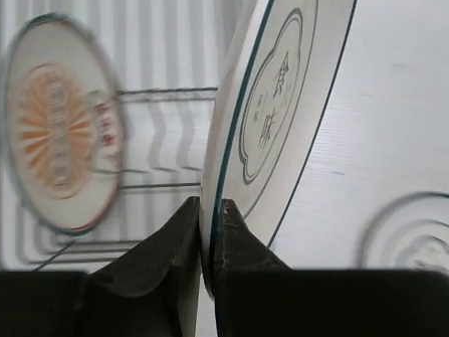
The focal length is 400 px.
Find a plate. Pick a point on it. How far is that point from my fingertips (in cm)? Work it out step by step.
Where the fingertips would meet: pixel (210, 207), depth ≈ 14.9 cm
Plate: pixel (38, 116), depth ≈ 34.9 cm
Forward = object depth - fingertip depth = 34.9 - 14.9 = 20.0 cm
Right of the fingertips ≈ -16.0 cm
Down from the fingertips ≈ -5.8 cm
Distance = √(forward² + right² + down²) = √(20.0² + (-16.0)² + (-5.8)²) = 26.3 cm
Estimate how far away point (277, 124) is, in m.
0.179
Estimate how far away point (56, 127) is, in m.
0.370
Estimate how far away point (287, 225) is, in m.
0.472
